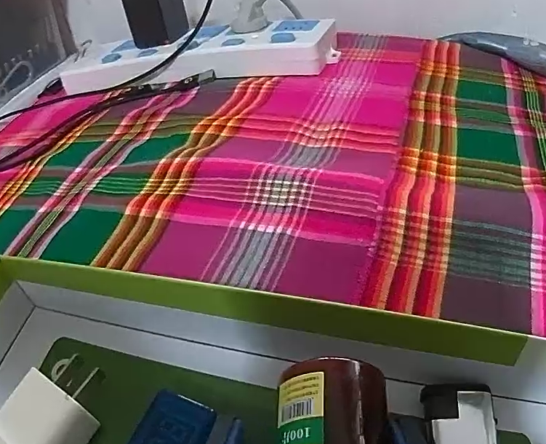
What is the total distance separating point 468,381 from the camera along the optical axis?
122mm

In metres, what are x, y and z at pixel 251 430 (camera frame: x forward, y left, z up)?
(0.131, 0.008, -0.065)

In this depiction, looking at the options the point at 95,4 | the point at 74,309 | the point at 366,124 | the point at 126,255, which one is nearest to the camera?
the point at 74,309

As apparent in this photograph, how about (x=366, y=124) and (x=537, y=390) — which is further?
(x=366, y=124)

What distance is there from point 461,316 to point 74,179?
243 millimetres

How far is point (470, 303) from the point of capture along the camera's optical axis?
6.20 inches

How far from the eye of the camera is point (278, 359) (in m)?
0.146

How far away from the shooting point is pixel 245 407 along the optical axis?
5.38 inches

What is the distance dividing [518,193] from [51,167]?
295 millimetres

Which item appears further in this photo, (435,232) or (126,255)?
(126,255)

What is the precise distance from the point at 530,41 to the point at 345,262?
0.279 metres

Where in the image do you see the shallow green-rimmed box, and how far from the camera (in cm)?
[257, 308], 13.3 cm

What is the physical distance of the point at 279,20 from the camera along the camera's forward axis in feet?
1.229

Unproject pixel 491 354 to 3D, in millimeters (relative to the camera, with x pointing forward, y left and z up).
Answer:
(111, -62, -35)

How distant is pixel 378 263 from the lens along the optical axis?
0.583 feet

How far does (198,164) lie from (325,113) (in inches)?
3.57

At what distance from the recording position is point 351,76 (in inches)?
12.62

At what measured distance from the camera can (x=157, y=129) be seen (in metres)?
0.299
